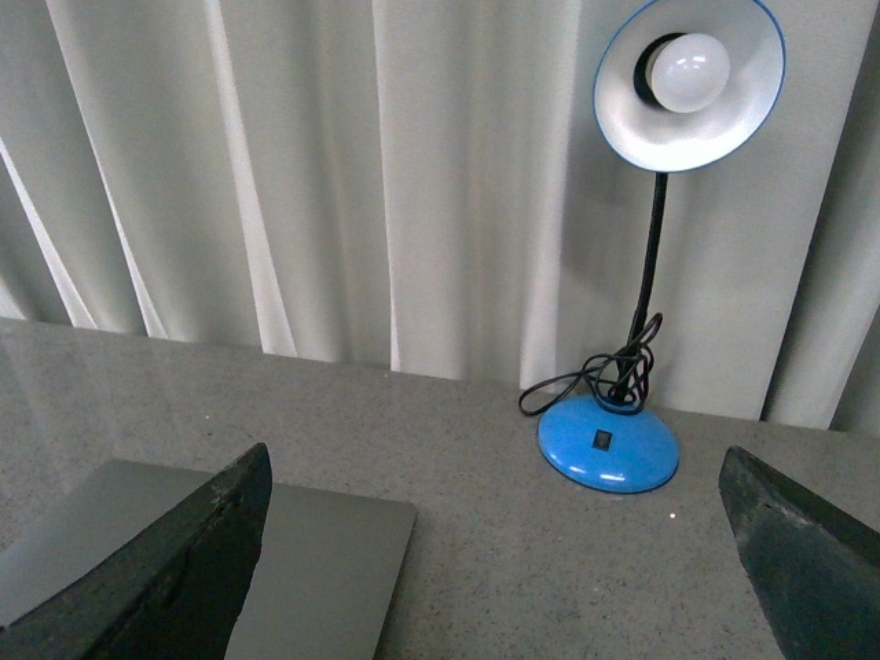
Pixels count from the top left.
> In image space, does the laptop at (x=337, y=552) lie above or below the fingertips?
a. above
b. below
b
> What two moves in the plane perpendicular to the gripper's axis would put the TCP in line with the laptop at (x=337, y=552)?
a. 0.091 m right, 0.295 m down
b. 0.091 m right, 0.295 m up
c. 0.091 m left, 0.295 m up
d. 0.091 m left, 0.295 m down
d
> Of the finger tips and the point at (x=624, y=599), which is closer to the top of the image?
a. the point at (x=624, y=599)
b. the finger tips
b
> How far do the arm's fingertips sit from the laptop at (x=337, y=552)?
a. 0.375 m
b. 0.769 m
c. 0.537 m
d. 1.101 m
a
